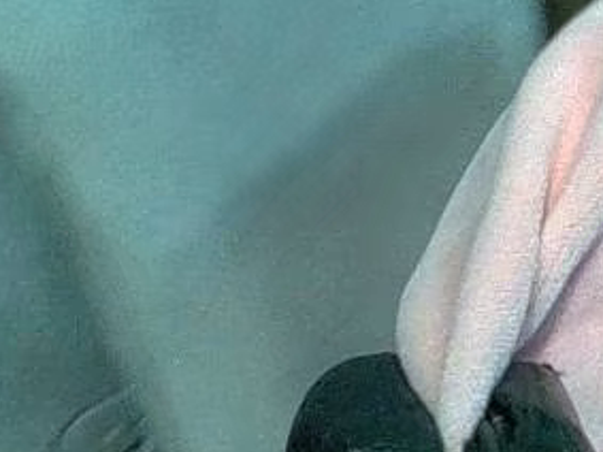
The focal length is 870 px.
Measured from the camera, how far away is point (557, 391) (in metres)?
0.076

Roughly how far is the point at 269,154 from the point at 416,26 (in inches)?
2.78

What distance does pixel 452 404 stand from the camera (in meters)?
0.076

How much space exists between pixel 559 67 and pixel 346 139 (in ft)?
0.662

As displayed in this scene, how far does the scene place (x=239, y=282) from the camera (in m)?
0.301

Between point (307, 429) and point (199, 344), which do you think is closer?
point (307, 429)

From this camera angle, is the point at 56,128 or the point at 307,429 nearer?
the point at 307,429

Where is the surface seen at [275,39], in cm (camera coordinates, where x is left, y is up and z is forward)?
(0.8, 5.8, 28.3)

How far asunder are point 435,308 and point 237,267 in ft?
0.708

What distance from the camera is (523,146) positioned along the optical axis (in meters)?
0.090

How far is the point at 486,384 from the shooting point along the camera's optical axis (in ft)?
0.253

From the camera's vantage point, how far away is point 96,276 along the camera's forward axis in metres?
0.300

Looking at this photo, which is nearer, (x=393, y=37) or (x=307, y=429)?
(x=307, y=429)

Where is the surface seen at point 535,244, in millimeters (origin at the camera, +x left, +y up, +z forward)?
(-23, -2, 84)

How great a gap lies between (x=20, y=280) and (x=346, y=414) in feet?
1.065

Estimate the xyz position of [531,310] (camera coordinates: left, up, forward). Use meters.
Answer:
(-0.023, -0.008, 0.084)

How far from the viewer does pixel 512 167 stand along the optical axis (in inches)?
3.48

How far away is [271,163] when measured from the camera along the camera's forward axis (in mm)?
290

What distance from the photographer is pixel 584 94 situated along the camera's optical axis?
0.310 feet

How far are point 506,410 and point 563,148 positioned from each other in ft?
0.102
